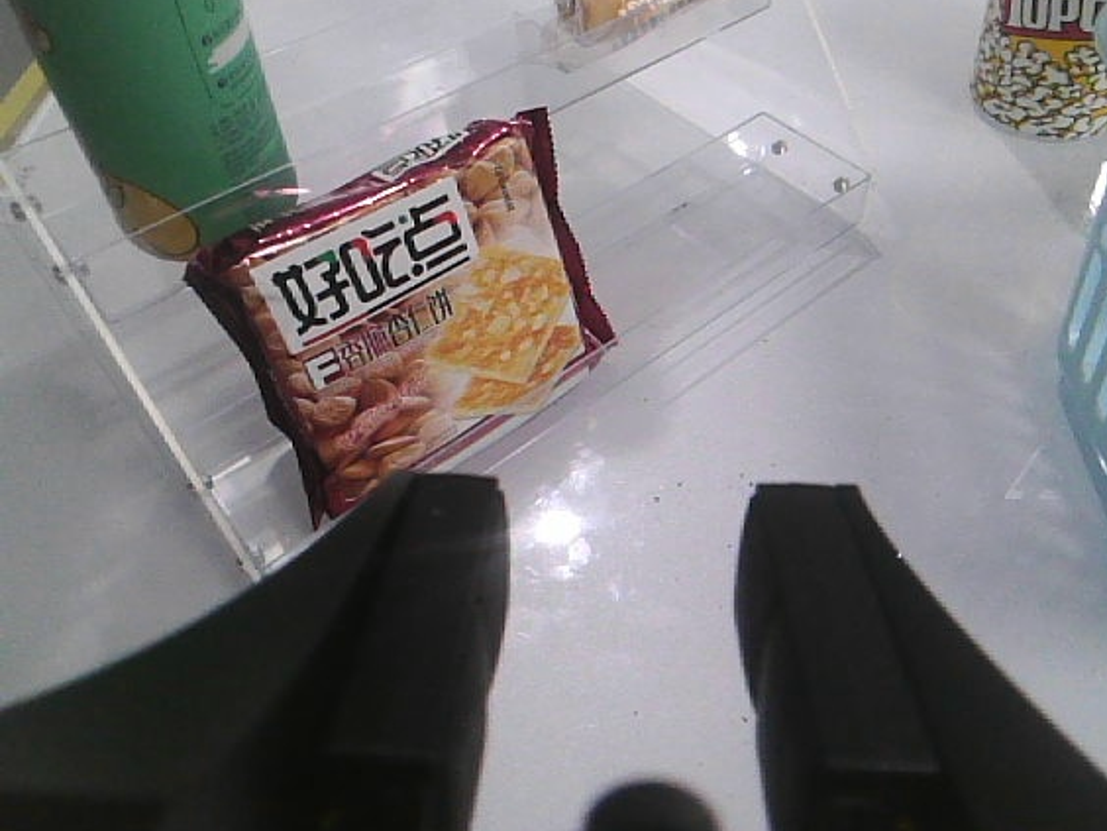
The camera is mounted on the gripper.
Scrolling through this picture from its lower end, which of the popcorn cup or the dark red-brown snack packet at (413,311) do you come across first? the dark red-brown snack packet
Is a right pan the correct fix for the popcorn cup being off-centre? yes
If a robot asked for the item further left, in the camera's view, chose wrongly, which did it take, the popcorn cup or the dark red-brown snack packet at (413,311)? the popcorn cup
Counting pixel rows from the top of the image, which of the dark red-brown snack packet at (413,311) or the popcorn cup has the lower row index? the popcorn cup
